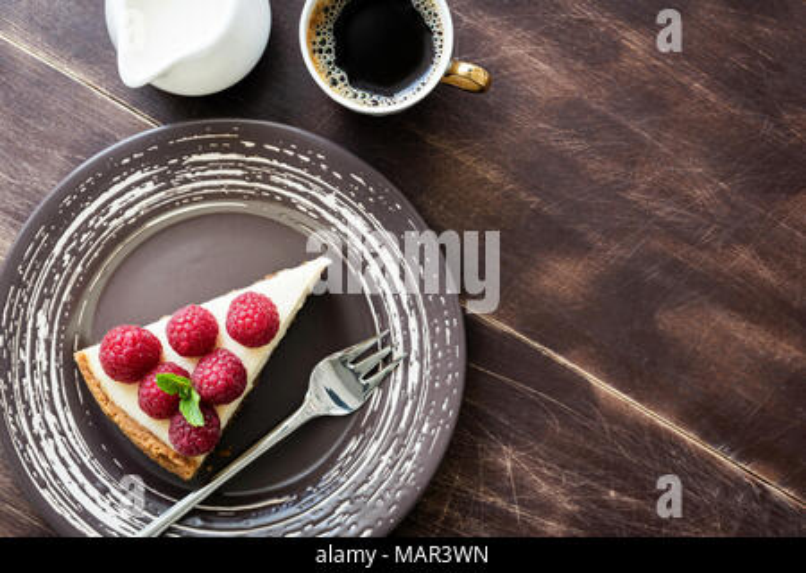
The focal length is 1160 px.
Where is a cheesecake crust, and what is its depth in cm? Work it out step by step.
Position in the image: (137, 428)
Opposite edges: (74, 357), (188, 478)
Apparent size = sqrt((188 - 74)^2 + (478 - 357)^2) = 166 px
Actual size: about 7.1 cm
Depth = focal length * actual size / apparent size = 1160 * 7.1 / 166 = 49.6 cm
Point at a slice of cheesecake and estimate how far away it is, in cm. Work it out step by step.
Position in the image: (249, 357)
Opposite edges: (119, 425), (328, 264)
Apparent size = sqrt((328 - 119)^2 + (425 - 264)^2) = 264 px
Actual size: about 11.2 cm
Depth = focal length * actual size / apparent size = 1160 * 11.2 / 264 = 49.2 cm
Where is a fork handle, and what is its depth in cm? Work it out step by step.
Position in the image: (230, 471)
Opposite edges: (137, 536), (312, 409)
Apparent size = sqrt((312 - 137)^2 + (536 - 409)^2) = 216 px
Actual size: about 9.3 cm
Depth = focal length * actual size / apparent size = 1160 * 9.3 / 216 = 49.9 cm
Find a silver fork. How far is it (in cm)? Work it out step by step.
Position in the image: (319, 400)
Opposite edges: (137, 536), (387, 346)
Apparent size = sqrt((387 - 137)^2 + (536 - 346)^2) = 314 px
Actual size: about 13.6 cm
Depth = focal length * actual size / apparent size = 1160 * 13.6 / 314 = 50.2 cm
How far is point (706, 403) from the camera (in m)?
0.520
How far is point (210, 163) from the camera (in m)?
0.497
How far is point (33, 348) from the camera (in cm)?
49.4
